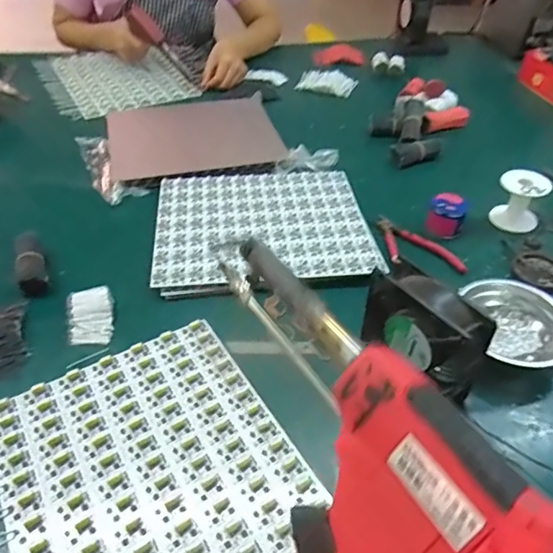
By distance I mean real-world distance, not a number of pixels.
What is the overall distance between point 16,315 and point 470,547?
1.868ft

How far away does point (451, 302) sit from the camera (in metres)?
0.479

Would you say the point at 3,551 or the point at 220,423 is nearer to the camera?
the point at 3,551

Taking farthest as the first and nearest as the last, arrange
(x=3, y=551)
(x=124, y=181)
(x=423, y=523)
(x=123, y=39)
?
(x=123, y=39) → (x=124, y=181) → (x=3, y=551) → (x=423, y=523)

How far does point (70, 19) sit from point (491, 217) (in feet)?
3.415

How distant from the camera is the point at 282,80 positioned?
3.622 feet

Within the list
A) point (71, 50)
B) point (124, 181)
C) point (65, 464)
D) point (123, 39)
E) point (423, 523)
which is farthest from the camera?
point (71, 50)

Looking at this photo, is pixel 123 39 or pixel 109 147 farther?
pixel 123 39

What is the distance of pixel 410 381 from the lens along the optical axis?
0.172 meters

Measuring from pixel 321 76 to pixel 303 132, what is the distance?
24.2 centimetres

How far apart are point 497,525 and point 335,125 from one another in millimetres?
916

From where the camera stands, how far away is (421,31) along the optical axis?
1170 mm

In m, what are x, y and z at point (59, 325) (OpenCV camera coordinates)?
(-0.252, 0.057, 0.585)

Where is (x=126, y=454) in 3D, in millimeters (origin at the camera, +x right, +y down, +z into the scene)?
(-140, 166, 470)

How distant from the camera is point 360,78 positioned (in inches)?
43.53

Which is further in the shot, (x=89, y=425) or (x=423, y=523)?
(x=89, y=425)

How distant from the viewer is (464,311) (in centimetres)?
46.7

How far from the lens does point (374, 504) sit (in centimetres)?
16.9

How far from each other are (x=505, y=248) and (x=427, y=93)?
42.0cm

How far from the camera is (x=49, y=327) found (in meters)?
0.583

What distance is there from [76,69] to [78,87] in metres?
0.077

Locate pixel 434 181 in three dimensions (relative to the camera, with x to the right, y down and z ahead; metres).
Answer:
(0.274, -0.164, 0.872)

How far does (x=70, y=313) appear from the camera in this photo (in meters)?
0.595
